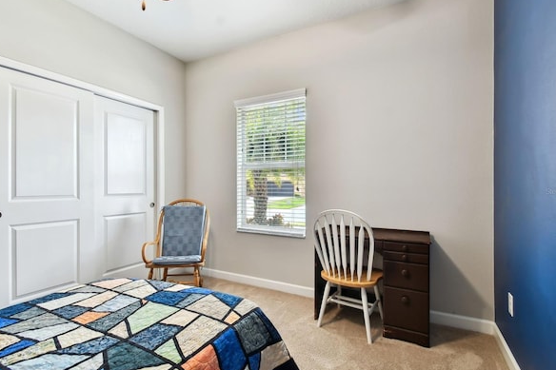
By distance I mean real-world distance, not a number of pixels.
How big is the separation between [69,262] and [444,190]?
335 centimetres

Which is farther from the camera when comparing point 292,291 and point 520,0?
point 292,291

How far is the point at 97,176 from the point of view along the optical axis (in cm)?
267

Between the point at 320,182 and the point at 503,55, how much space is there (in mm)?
1637

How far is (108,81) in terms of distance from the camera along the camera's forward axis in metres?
2.72

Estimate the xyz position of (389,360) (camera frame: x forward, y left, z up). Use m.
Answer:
(1.72, -0.73, -1.14)

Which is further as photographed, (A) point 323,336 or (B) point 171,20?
(B) point 171,20

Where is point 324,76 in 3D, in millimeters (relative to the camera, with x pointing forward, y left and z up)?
(2700, -461, 1083)

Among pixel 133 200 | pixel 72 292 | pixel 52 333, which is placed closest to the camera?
pixel 52 333

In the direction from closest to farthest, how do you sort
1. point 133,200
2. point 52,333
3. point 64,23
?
point 52,333 → point 64,23 → point 133,200

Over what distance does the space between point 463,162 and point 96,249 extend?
11.3 feet

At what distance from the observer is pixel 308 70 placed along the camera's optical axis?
278cm

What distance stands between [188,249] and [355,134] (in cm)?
216

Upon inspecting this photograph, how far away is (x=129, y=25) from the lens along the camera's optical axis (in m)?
2.76

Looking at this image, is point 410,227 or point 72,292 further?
point 410,227

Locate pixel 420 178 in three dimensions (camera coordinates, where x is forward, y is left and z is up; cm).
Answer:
(230, -122, 6)

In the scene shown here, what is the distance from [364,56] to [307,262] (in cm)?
208

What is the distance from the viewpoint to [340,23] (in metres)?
2.65

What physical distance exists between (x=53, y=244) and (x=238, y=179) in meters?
1.83

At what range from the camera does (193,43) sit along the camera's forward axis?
3.11 metres

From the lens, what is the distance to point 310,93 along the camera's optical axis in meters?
2.76

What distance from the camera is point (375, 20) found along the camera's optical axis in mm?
2498

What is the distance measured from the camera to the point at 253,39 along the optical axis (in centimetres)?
303
